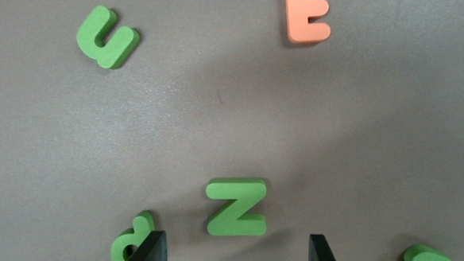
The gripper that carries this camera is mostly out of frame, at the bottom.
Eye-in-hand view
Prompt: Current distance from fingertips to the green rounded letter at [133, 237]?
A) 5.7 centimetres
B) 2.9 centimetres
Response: A)

